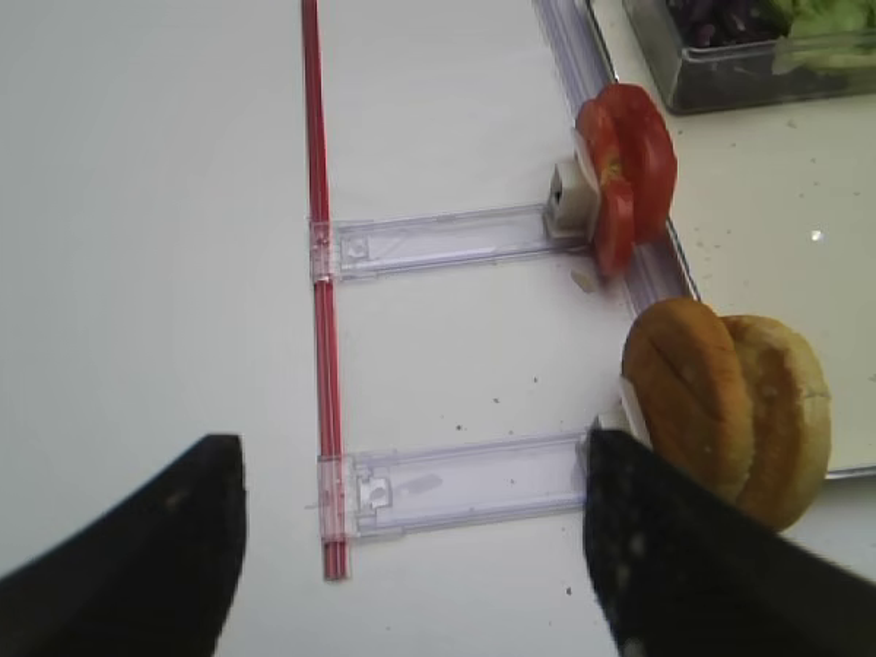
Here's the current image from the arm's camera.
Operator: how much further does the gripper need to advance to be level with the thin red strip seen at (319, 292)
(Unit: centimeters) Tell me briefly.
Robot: Estimated 26.3 cm.
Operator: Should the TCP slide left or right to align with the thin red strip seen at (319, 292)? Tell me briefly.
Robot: Pretty sure it's left.
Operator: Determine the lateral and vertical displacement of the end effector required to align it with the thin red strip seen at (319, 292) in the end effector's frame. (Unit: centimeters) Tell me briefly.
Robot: It's 4.8 cm left and 5.9 cm down.
